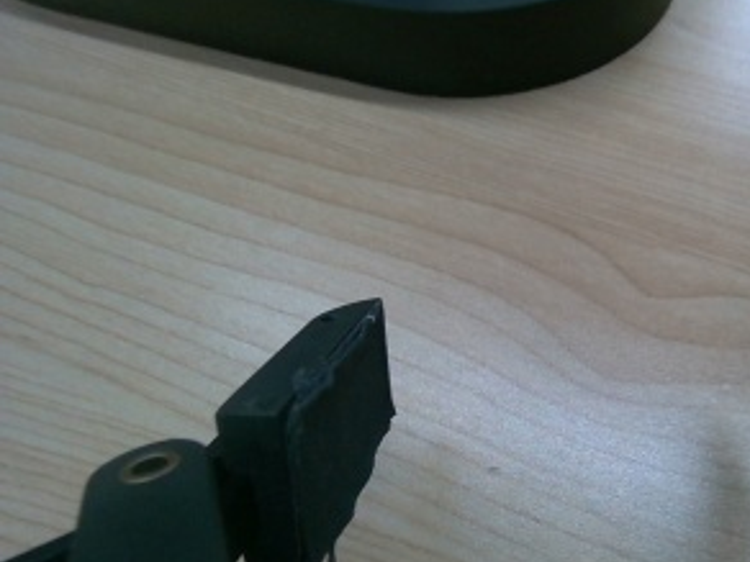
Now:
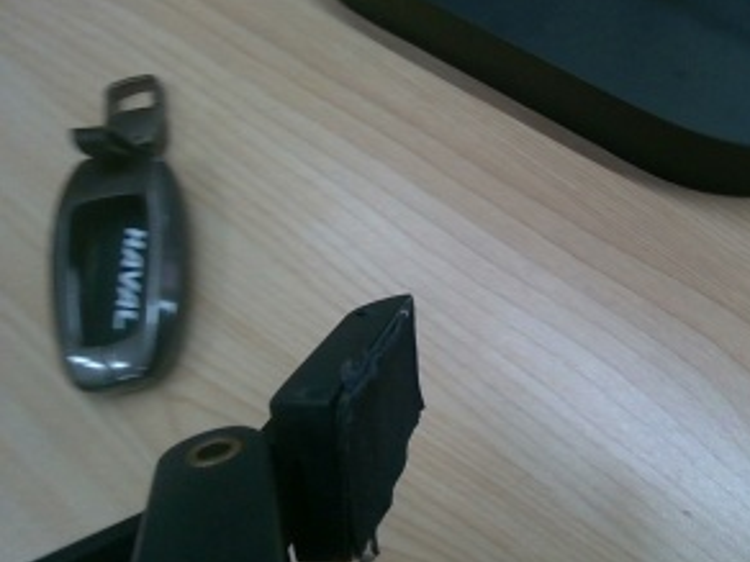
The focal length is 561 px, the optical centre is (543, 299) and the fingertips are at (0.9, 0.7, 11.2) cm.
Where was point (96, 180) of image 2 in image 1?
out of view
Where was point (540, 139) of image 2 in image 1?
[268, 87]
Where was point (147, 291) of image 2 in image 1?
out of view
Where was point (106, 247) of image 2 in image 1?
out of view
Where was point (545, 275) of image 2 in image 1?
[281, 228]
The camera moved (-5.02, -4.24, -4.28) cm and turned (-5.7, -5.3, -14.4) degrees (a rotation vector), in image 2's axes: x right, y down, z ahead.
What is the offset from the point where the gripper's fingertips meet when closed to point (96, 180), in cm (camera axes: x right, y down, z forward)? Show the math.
Match in image 1: out of view, so can't triangulate
Depth by eye ≈ 19.4 cm
Right of the camera ≈ -15.7 cm
Down from the camera ≈ -4.2 cm
Offset = (right, down, depth) − fingertips = (-15.7, -4.2, 19.4) − (0.9, 0.7, 11.2) = (-16.6, -4.9, 8.2) cm
Is that point where the fingertips would close? no
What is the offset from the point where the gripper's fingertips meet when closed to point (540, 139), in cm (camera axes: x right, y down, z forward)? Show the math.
Match in image 1: (268, 87)
Lens distortion: small
Corrected for the turn = (268, 87) rotated by (5.7, 5.3, 14.4) degrees = (386, -27)
Disparity in y = -27 − 139 = -166 px
Pixels from centre = -27 − 299 = -326 px
Depth = (focal length × move down − pixels from centre × move ahead) / disparity = (561 × (-4.24) − (-326) × (-4.28)) / (-166) = (-2378.64 − 1395.28) / (-166) = -3773.92 / (-166) = 22.7 cm
Right of the camera = (x − centre x) × depth / focal length = (540 − 543) × 22.7 / 561 = -0.1 cm
Down from the camera = (y − centre y) × depth / focal length = (139 − 299) × 22.7 / 561 = -6.5 cm
Offset = (right, down, depth) − fingertips = (-0.1, -6.5, 22.7) − (0.9, 0.7, 11.2) = (-1.0, -7.2, 11.5) cm
Is that point where the fingertips would close? no
